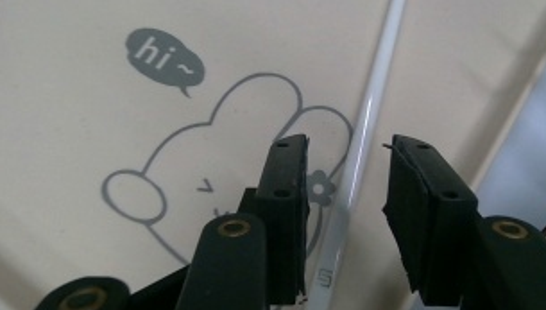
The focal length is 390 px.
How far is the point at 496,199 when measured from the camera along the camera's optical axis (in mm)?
132

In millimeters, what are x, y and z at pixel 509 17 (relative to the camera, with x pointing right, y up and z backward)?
(100, 59, -155)

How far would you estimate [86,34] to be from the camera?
5.78 inches

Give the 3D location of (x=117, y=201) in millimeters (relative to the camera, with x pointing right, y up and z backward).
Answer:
(-49, -15, -128)

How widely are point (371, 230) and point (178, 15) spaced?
106 mm

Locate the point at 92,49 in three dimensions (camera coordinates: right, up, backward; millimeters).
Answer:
(-64, 38, -145)

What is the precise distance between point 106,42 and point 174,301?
11.1 cm

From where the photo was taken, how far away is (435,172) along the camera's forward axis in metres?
0.079

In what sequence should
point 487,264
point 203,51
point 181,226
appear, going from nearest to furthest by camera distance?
1. point 487,264
2. point 181,226
3. point 203,51

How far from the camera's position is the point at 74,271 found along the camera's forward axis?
12.2 centimetres

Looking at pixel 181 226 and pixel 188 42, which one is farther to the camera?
pixel 188 42

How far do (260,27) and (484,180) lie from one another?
0.331 feet

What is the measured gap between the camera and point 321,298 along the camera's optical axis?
119 mm

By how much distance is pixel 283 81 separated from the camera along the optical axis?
0.143 meters

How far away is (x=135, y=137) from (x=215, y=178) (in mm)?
31

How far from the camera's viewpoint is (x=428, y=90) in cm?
14.3

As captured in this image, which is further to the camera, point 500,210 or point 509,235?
point 500,210

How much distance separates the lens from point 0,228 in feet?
0.412

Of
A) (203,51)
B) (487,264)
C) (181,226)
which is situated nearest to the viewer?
(487,264)

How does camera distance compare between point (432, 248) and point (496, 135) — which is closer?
point (432, 248)

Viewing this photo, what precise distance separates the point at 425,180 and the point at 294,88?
75 mm

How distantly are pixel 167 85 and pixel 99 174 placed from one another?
37 millimetres

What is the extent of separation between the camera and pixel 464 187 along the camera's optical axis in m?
0.074
